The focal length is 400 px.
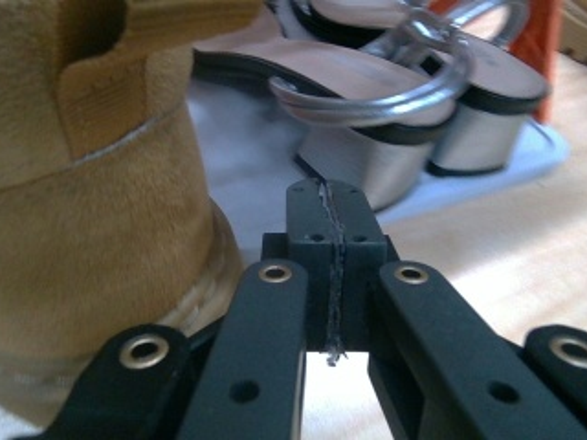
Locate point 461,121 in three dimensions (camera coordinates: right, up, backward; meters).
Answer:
(0.082, 0.048, -0.193)

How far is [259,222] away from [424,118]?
8.3 centimetres

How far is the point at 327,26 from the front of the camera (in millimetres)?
283

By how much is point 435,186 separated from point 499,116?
4.6cm

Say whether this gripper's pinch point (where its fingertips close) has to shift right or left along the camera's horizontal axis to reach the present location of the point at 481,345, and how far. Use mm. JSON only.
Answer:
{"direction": "right", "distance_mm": 23}

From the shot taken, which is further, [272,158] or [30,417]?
[272,158]

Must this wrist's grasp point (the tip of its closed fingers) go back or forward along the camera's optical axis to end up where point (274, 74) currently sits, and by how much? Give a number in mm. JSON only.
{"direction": "forward", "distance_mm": 75}

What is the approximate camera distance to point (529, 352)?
59 mm

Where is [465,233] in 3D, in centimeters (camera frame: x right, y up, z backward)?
(9.1, -0.7, -21.1)

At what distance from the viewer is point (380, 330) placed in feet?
0.26

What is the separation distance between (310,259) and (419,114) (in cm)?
9.8

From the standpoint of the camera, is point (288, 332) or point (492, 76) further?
point (492, 76)

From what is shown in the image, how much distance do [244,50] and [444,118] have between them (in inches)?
4.17

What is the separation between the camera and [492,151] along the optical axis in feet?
0.69

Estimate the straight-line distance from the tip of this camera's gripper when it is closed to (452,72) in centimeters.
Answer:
7.1

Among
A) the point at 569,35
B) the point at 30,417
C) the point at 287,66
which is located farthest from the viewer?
the point at 569,35

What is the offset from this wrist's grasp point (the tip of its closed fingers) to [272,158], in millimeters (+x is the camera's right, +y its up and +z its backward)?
(-16, 28, -102)

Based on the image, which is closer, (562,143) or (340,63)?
(340,63)

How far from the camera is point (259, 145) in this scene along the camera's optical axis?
0.21m

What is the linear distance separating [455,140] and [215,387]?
186mm

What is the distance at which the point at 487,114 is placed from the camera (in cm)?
18.7

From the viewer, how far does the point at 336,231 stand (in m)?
0.09

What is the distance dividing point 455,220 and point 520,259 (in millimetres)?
37

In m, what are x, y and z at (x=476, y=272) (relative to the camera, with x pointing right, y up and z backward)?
(0.091, -0.026, -0.197)

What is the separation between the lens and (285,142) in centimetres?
21.9

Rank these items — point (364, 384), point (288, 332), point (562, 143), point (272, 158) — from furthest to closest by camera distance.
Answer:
point (562, 143) → point (272, 158) → point (364, 384) → point (288, 332)

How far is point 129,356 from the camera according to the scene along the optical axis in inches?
2.32
